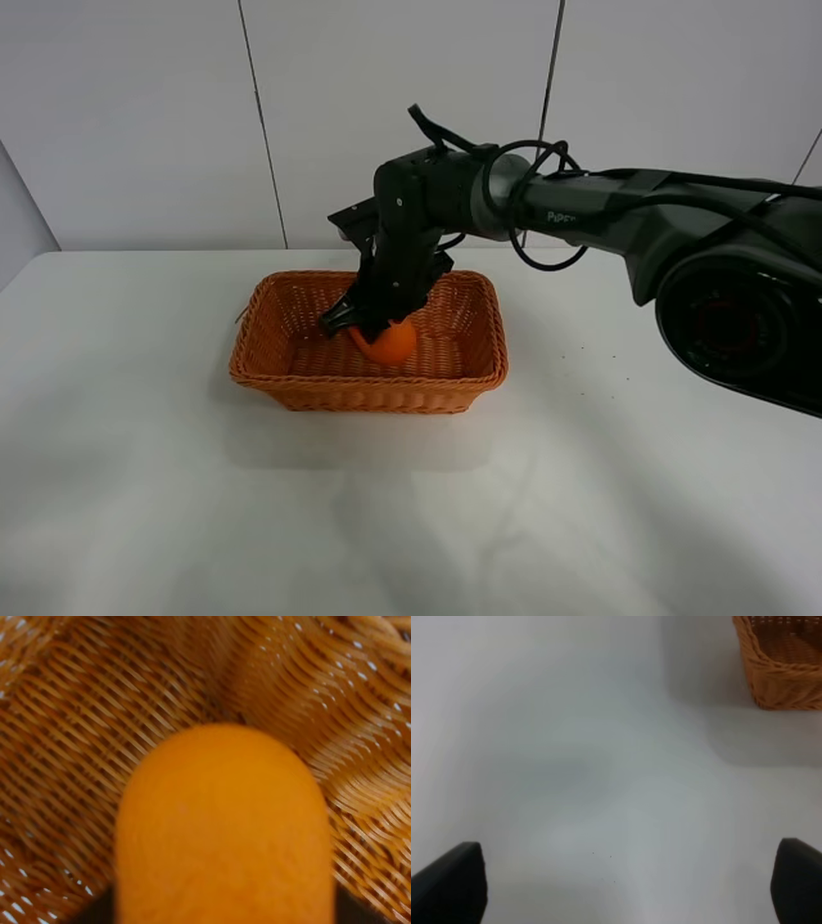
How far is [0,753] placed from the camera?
0.577 ft

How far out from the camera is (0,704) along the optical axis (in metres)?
0.17
